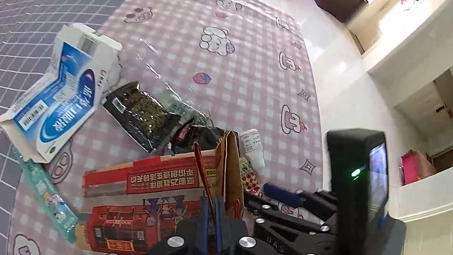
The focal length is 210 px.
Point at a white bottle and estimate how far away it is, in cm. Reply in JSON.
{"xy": [249, 138], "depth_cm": 25.4}
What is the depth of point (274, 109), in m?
0.316
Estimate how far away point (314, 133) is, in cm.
32.5
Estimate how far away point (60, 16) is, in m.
0.265
